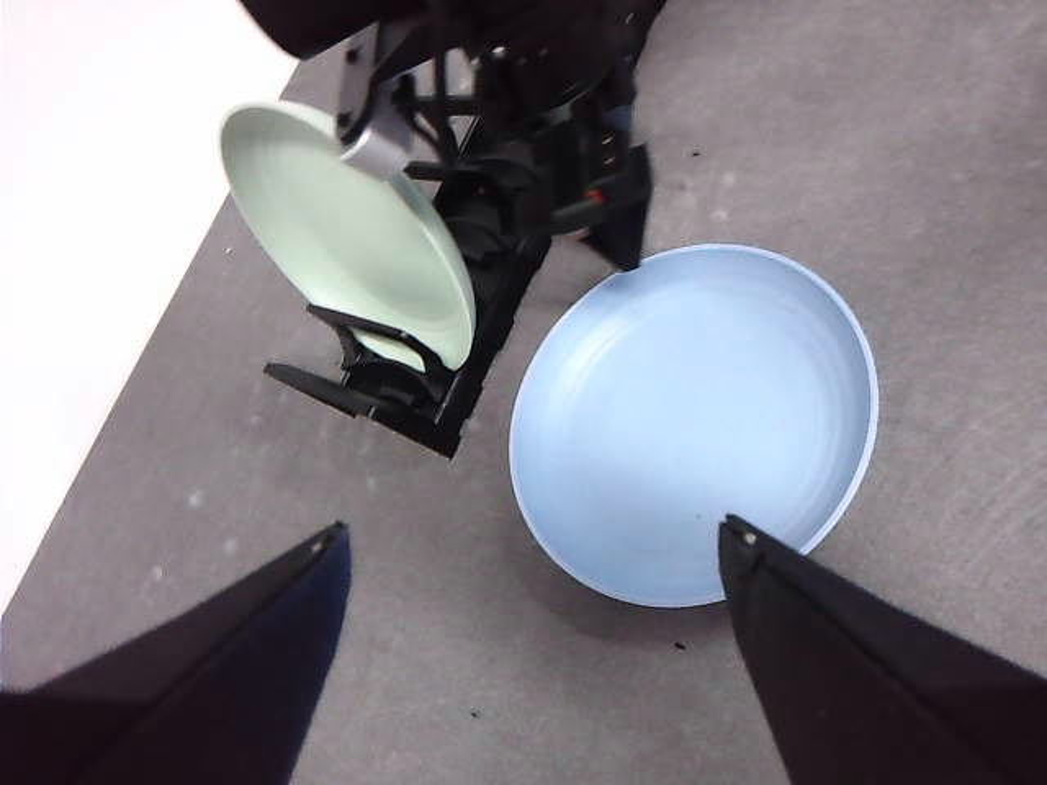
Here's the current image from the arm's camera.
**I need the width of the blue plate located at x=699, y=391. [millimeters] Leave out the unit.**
197

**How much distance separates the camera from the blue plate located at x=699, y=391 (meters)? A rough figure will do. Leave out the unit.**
0.40

